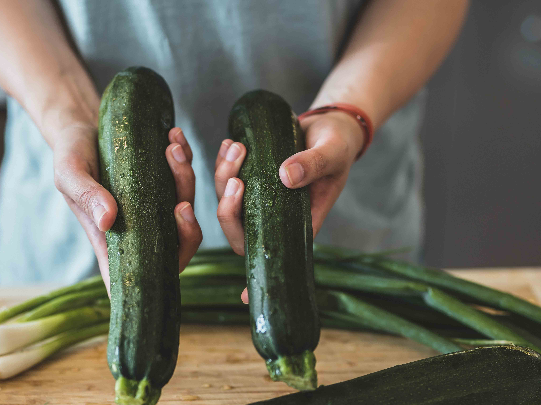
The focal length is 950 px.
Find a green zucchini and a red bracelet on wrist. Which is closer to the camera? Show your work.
Green zucchini: at (141, 235), depth ≈ 56.9 cm
Red bracelet on wrist: at (354, 114), depth ≈ 68.9 cm
Comparison: 56.9 < 68.9
Answer: green zucchini
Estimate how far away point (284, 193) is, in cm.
58.3
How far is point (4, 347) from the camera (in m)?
0.68
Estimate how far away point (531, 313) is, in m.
0.68
